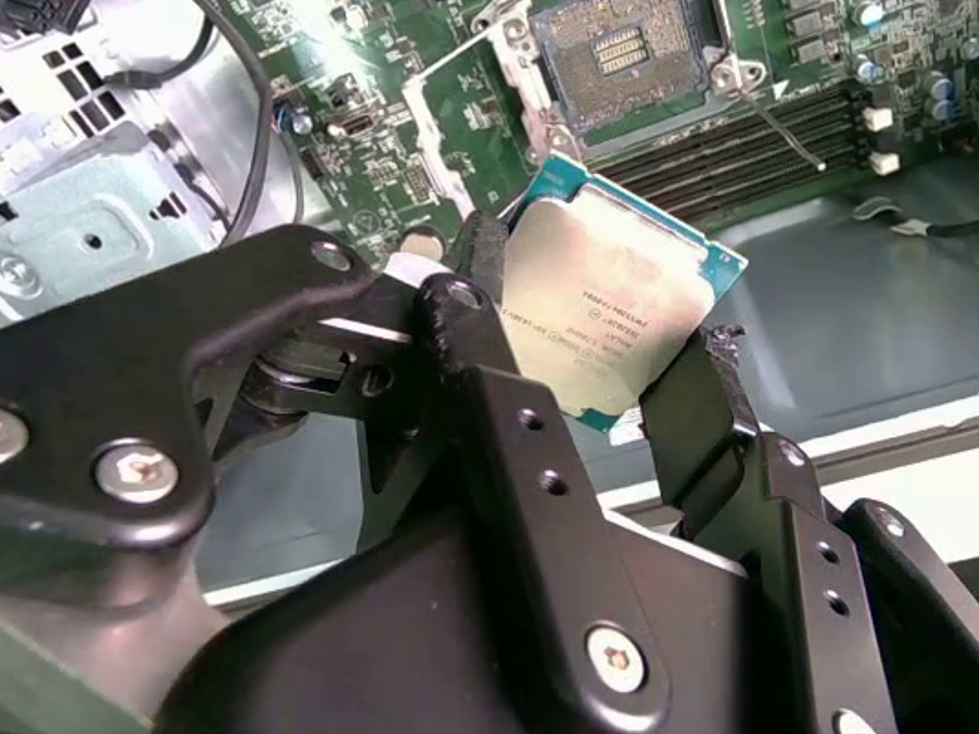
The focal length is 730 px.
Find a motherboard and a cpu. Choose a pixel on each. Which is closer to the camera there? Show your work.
Motherboard: pixel (882, 22), depth ≈ 27.7 cm
Cpu: pixel (613, 299), depth ≈ 14.7 cm
Depths: 14.7 < 27.7
Closer to the camera: cpu
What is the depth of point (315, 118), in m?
0.30
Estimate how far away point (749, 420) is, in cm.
12.4
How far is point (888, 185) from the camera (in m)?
0.31
